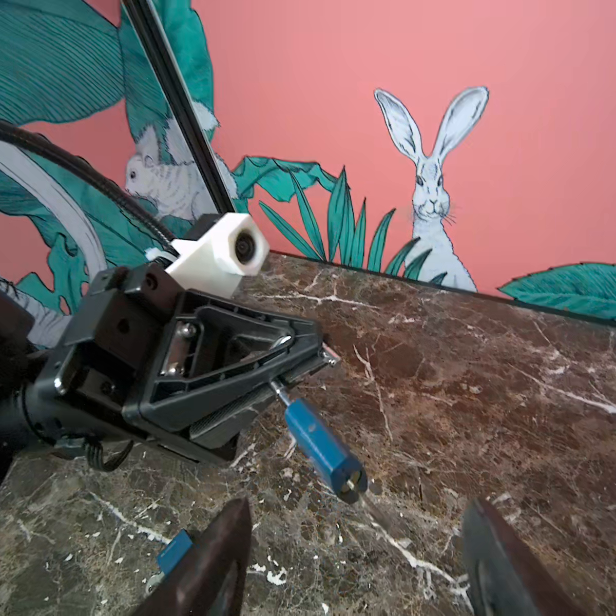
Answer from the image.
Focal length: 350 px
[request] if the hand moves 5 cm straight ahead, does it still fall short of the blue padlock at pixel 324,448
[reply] no
